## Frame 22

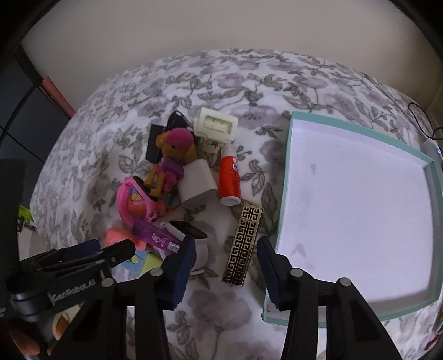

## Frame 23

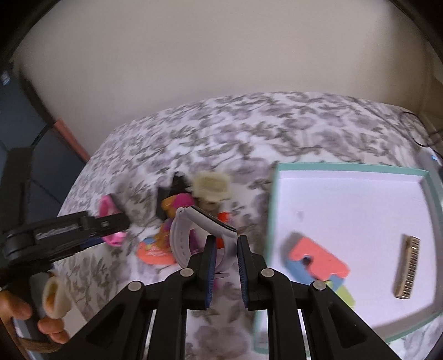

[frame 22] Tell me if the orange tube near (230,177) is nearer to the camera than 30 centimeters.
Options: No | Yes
Yes
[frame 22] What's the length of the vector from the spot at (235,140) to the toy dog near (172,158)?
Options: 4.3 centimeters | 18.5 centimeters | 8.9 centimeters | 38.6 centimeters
8.9 centimeters
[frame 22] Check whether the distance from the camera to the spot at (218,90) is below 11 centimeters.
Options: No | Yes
No
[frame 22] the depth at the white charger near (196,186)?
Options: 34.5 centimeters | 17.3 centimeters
17.3 centimeters
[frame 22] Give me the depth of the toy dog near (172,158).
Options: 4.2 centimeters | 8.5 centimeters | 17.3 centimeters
17.3 centimeters
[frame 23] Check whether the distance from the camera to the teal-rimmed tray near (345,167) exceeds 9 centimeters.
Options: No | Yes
Yes
